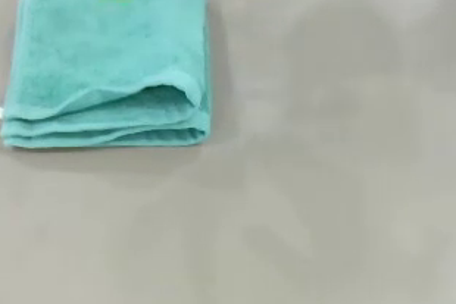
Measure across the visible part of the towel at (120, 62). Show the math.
Actual span ≈ 16.9 cm
Opposite edges: (13, 64), (208, 62)
Span in the image = sqrt((208 - 13)^2 + (64 - 62)^2) = 195 px
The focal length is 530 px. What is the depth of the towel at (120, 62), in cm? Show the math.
Depth = focal length * actual span / span in the image = 530 * 16.9 / 195 = 45.9 cm
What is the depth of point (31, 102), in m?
0.427
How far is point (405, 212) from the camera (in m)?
0.407
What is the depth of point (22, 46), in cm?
44.7
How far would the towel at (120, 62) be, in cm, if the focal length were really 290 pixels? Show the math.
Depth = focal length * actual span / span in the image = 290 * 16.9 / 195 = 25.1 cm
